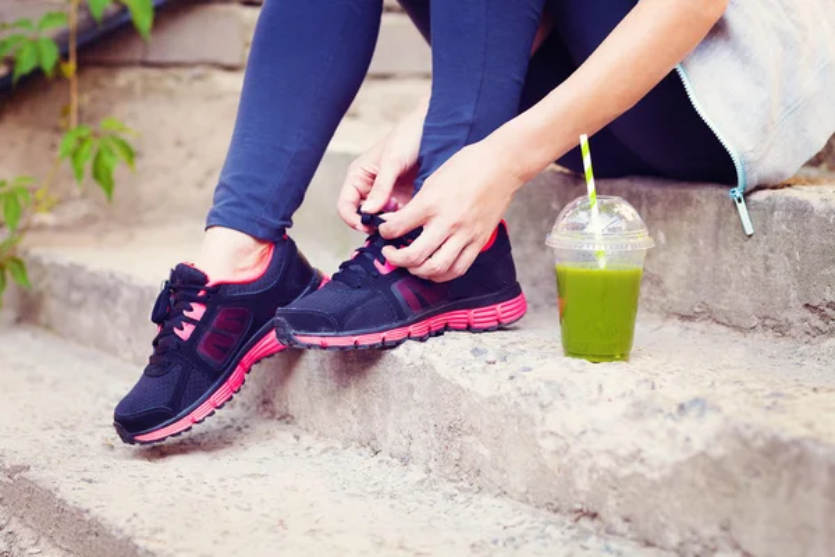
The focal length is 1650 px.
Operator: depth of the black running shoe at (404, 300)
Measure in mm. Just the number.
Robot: 1698
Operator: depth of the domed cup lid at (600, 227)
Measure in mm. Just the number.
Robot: 1563
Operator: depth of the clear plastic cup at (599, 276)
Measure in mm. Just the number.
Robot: 1556
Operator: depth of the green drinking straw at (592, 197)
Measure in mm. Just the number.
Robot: 1561
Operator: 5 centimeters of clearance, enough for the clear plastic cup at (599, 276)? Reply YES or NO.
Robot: NO
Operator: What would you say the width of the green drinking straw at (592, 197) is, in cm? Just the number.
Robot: 0.7
